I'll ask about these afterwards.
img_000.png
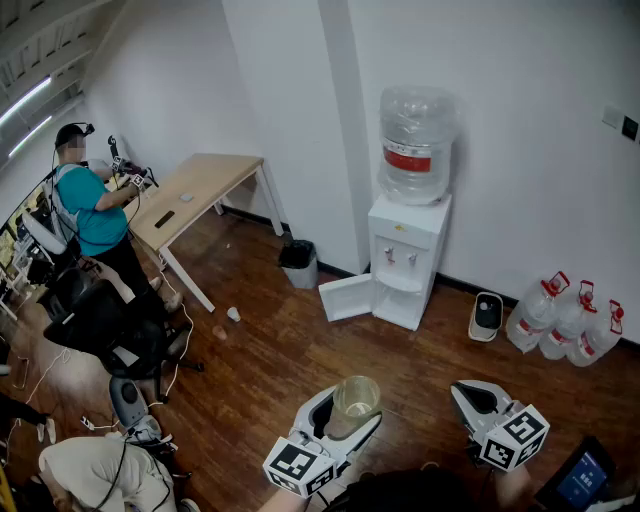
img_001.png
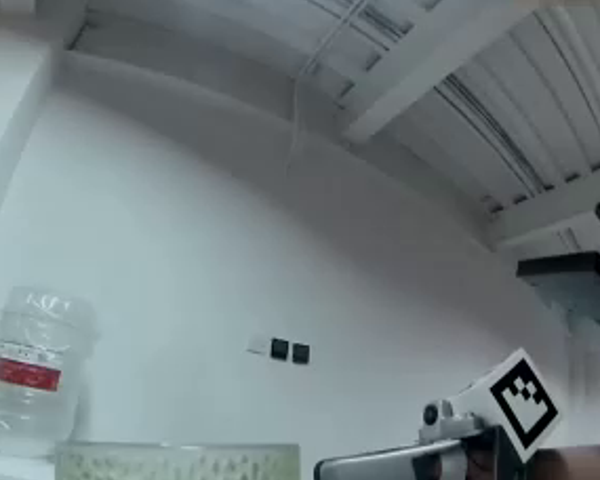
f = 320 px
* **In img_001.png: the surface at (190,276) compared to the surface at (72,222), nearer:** the surface at (72,222)
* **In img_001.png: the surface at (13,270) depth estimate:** 0.849 m
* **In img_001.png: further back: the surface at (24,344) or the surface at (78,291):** the surface at (78,291)
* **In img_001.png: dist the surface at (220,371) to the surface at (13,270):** 0.943 m
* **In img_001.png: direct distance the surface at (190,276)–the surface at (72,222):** 0.550 m
